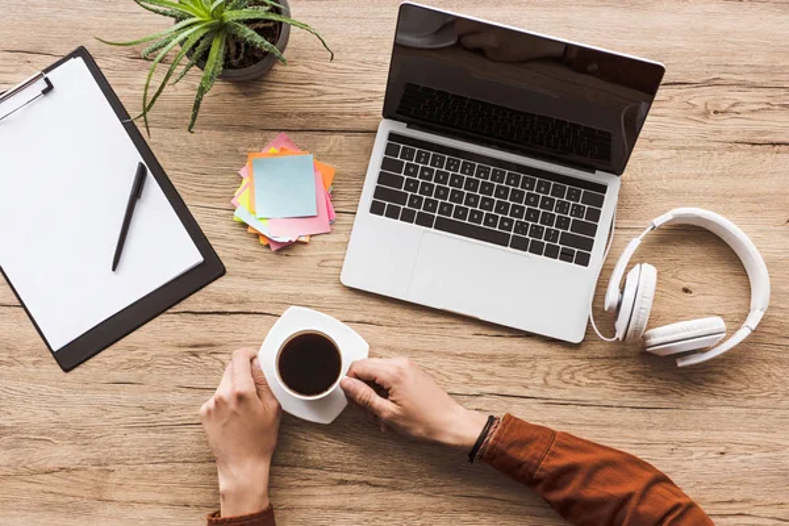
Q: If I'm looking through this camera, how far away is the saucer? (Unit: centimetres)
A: 117.2
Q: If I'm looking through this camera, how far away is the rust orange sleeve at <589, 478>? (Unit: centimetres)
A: 113.3
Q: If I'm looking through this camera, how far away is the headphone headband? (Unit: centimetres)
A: 118.6
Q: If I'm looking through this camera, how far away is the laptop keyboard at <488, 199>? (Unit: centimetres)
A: 118.6
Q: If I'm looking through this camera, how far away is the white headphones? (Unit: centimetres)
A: 113.7
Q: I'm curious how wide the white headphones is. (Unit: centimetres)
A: 16.8
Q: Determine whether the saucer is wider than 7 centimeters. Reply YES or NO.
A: YES
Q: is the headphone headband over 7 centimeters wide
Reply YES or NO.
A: YES
